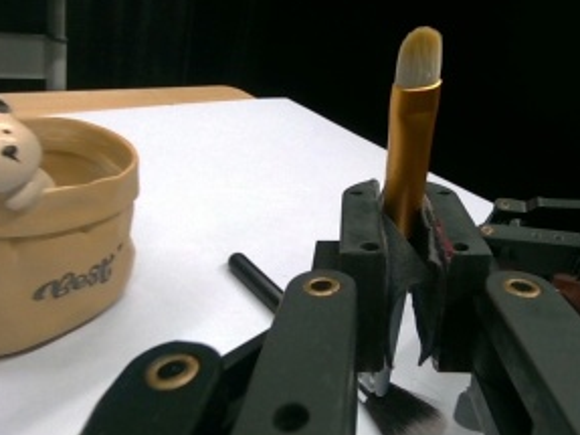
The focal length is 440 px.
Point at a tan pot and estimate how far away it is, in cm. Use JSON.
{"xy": [23, 249], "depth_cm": 16.2}
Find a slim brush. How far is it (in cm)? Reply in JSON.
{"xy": [413, 128], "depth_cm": 8.9}
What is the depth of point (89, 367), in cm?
18.8
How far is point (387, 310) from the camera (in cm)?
8.1
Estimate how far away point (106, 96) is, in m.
0.486
